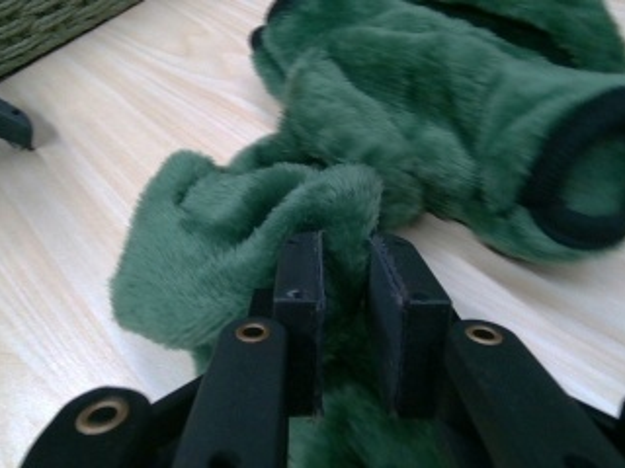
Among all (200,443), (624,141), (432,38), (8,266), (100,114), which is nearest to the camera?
(200,443)

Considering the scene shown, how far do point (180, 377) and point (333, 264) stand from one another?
0.265 ft

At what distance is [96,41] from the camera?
0.288 m

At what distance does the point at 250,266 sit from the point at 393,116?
3.57 inches

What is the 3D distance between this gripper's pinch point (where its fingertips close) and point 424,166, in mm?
58

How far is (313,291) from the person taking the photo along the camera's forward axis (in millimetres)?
75

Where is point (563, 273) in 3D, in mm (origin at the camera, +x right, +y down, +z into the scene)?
(88, 14, 152)

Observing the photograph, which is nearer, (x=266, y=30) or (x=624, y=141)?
(x=624, y=141)

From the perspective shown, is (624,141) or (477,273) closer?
(624,141)

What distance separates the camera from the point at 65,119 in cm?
24.3

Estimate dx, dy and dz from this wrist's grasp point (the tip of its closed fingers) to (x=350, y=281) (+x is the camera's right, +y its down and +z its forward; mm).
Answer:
(4, 5, -7)

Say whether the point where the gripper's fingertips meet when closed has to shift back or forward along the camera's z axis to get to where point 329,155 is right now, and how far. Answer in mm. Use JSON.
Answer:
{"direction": "forward", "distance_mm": 39}

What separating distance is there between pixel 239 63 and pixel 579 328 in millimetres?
215

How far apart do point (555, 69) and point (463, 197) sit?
0.050 m

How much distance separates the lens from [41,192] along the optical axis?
8.37 inches

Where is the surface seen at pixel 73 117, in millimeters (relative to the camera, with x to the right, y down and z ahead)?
(-140, -68, 243)

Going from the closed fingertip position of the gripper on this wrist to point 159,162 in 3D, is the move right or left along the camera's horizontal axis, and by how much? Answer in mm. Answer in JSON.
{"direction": "left", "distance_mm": 83}

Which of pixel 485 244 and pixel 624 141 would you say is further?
pixel 485 244

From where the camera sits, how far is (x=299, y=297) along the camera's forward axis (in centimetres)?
7.4

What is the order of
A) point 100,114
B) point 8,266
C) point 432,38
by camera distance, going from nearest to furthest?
point 432,38 → point 8,266 → point 100,114

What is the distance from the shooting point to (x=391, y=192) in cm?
15.0

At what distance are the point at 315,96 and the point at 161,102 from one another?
0.123 metres

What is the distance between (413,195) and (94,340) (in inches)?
5.24

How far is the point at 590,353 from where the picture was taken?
0.136m

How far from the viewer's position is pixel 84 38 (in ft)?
0.959

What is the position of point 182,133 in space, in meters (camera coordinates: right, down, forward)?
(-0.068, -0.053, 0.221)

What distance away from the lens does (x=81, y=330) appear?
0.165 meters
